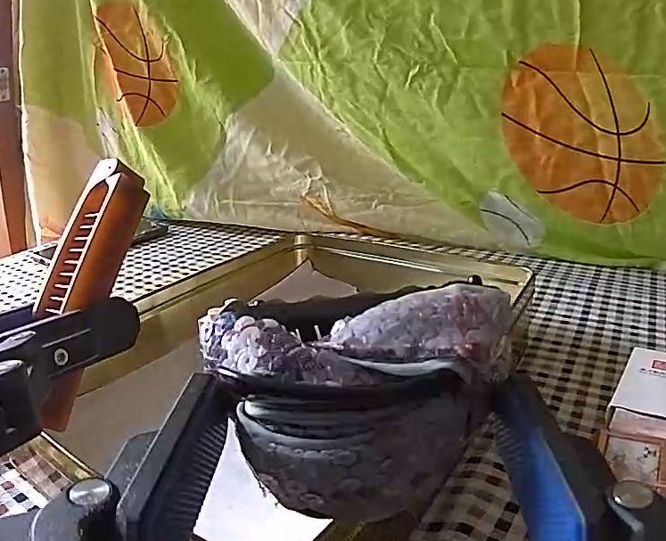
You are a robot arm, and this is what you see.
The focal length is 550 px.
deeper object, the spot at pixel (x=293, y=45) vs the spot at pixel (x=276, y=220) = spot at pixel (x=276, y=220)
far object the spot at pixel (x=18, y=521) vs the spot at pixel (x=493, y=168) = spot at pixel (x=493, y=168)
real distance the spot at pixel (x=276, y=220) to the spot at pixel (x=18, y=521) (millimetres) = 561
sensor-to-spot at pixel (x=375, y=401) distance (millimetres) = 99
